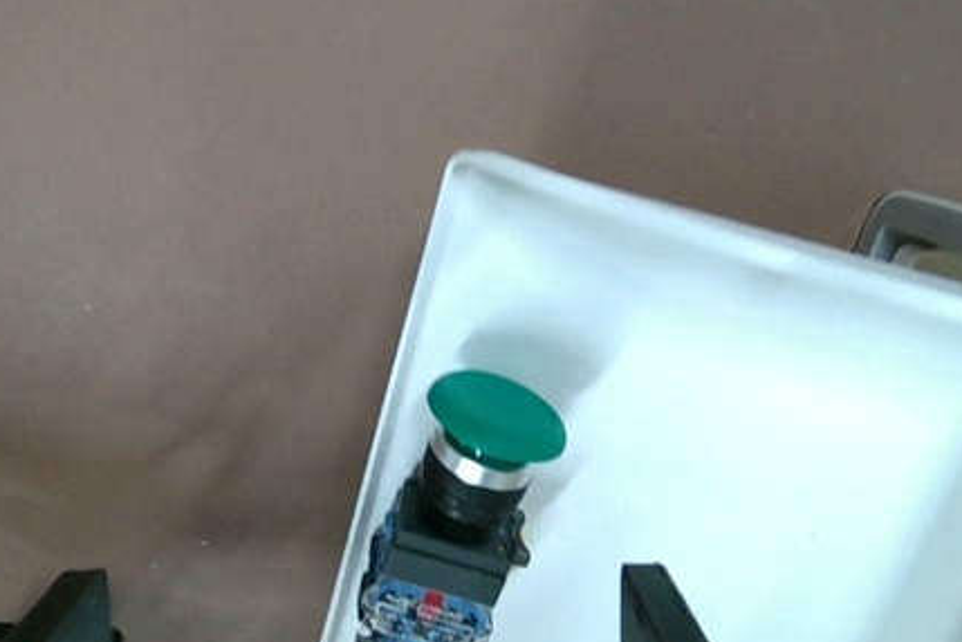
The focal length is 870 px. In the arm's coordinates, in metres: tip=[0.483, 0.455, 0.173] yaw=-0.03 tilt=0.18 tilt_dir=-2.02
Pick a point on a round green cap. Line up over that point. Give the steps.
Round green cap: pixel (489, 414)
Where the gripper would land: (421, 300)
Error right in the image ≈ 0.025 m
Error up in the image ≈ -0.001 m
Image right, in the arm's axes = (cos(yaw), sin(yaw)) = (cos(-0.03), sin(-0.03)) = (1.000, -0.030)
Image up, in the arm's axes = (-sin(yaw), cos(yaw)) = (0.030, 1.000)
Move = error right × image right + error up × image up = 0.025 × (1.000, -0.030) + (-0.001) × (0.030, 1.000) = (0.025, -0.002) m
New position = tip + move = (0.483, 0.455) + (0.025, -0.002) = (0.508, 0.453) m
Length of the move = √(0.025² + (-0.002)²) = 0.025 m
Lined up to begin with (within 0.02 m)? 0.025 ≥ 0.02, so no
